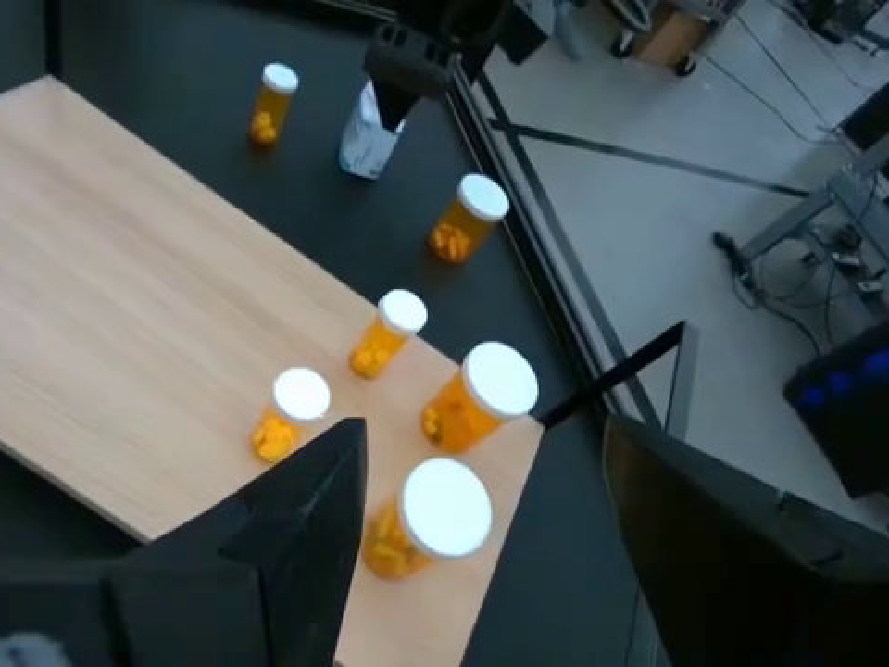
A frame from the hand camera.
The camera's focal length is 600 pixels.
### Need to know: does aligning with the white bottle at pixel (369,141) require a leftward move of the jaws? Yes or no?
yes

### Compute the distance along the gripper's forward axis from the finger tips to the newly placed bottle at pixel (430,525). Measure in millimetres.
120

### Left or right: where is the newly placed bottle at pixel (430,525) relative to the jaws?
left

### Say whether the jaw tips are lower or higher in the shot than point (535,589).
higher

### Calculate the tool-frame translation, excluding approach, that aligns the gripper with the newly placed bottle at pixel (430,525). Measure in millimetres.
10 to the left, then 113 down

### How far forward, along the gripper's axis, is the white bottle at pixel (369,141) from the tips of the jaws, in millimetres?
436

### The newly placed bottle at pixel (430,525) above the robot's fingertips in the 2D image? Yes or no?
no

